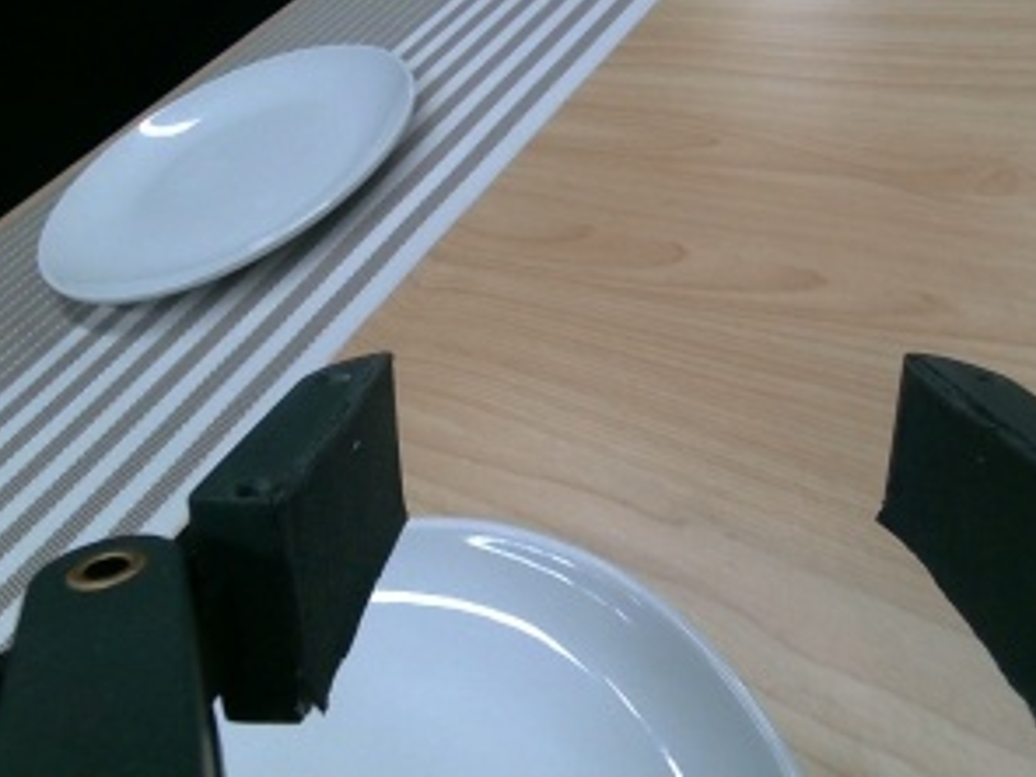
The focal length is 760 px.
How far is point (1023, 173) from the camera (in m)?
0.249
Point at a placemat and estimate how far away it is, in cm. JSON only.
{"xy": [47, 411], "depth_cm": 31.4}
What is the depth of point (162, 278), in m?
0.334
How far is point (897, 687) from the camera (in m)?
0.162
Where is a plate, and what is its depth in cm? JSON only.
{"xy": [236, 166], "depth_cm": 40.8}
